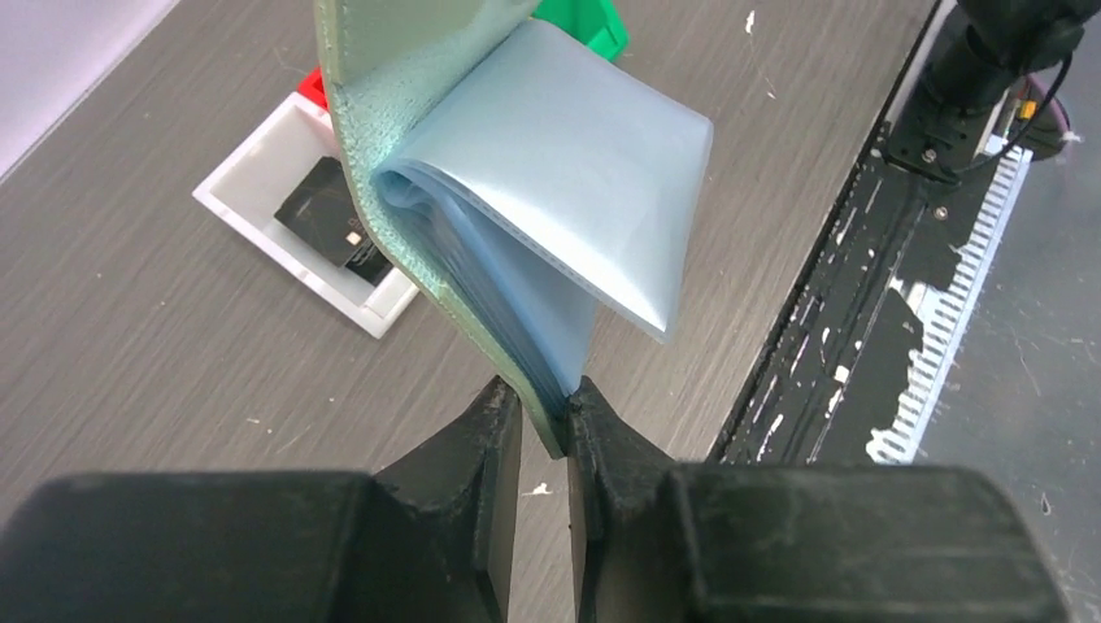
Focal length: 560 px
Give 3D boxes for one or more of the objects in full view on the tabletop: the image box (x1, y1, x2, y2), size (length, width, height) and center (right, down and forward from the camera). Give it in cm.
1. white plastic tray: [192, 92, 417, 339], [18.1, 12.1, 7.8], [-17.4, -7.6, 47.1] cm

